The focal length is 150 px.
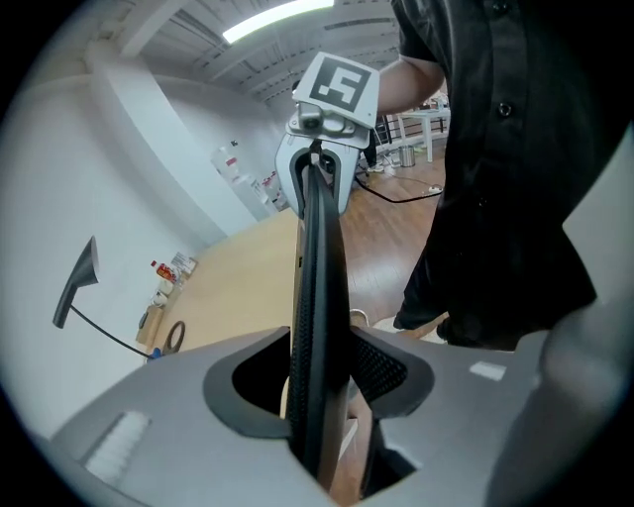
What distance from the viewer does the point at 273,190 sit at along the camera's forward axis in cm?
258.0

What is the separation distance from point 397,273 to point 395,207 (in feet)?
2.746

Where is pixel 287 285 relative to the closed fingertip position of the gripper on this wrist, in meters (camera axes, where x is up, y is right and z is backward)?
(-0.038, -0.085, -0.280)

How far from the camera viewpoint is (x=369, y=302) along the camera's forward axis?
3.315 feet

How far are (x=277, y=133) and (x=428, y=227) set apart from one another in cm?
625.4

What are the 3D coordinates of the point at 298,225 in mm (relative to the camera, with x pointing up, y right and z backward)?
(103, -68, -567)

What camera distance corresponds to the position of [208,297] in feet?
1.664

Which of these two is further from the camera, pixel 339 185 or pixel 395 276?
pixel 395 276

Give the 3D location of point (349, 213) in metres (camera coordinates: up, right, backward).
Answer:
(0.470, 0.401, -1.753)

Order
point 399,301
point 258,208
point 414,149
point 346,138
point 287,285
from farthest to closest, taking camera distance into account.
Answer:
point 414,149, point 258,208, point 399,301, point 287,285, point 346,138

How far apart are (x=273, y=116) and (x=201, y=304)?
21.827 feet

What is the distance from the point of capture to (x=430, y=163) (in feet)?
5.794

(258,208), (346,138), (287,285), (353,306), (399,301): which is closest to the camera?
(346,138)

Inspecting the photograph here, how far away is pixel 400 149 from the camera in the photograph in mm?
1842

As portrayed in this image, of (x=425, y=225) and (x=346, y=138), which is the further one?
(x=425, y=225)

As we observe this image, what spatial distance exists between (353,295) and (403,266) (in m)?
0.457

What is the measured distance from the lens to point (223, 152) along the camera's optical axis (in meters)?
1.437

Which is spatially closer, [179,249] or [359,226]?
[179,249]

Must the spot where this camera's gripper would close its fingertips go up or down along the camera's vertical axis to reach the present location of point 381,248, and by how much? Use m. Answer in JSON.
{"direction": "up", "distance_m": 0.087}

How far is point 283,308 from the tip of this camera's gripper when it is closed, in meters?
0.268

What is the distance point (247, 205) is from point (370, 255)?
1658 mm

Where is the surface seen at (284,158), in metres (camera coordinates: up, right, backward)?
(0.114, -0.039, -0.163)

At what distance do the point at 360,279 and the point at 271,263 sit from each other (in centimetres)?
86.1

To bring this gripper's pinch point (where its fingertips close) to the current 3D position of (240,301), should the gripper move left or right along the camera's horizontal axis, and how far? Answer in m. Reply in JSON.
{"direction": "left", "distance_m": 0.247}

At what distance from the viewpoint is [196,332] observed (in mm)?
411

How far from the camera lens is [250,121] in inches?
110.02

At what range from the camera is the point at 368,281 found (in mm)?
1113
